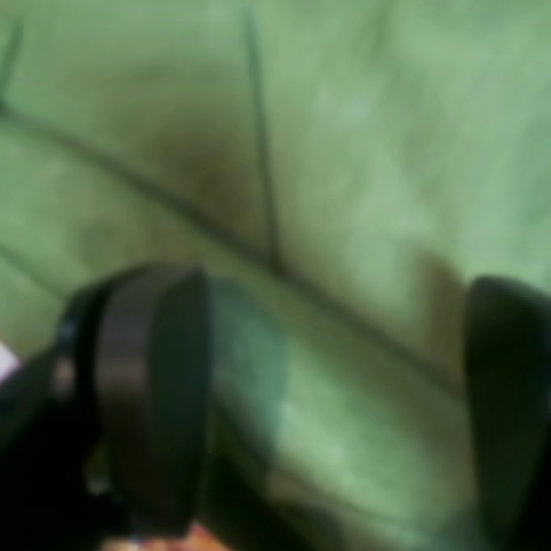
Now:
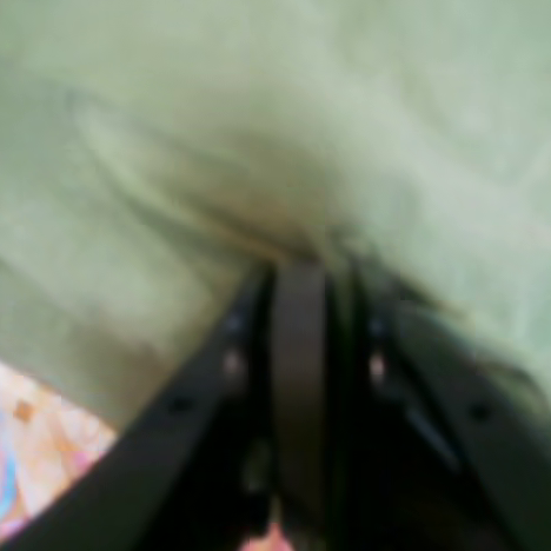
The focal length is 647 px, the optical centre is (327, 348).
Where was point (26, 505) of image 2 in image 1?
out of view
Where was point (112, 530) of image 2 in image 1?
on the gripper
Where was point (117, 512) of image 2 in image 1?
on the gripper
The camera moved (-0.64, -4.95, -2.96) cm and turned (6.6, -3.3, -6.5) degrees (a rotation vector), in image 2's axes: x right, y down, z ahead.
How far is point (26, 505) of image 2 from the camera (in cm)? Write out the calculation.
In image 1: out of view, so can't triangulate
Estimated depth: about 22.1 cm
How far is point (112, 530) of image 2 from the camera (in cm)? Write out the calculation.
In image 1: it moves with the camera, so can't triangulate
Estimated depth: about 6.3 cm
